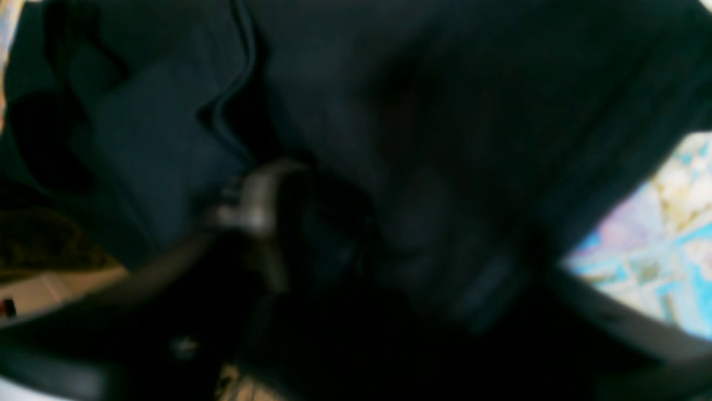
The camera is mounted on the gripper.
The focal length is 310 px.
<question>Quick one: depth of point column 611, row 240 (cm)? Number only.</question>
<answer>8.3</answer>
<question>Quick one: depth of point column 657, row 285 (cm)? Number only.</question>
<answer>8.5</answer>
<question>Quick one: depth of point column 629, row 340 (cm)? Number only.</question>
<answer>4.7</answer>
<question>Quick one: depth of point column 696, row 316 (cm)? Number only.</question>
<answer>8.2</answer>
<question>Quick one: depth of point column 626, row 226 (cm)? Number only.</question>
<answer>8.3</answer>
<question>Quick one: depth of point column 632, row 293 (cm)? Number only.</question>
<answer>8.8</answer>
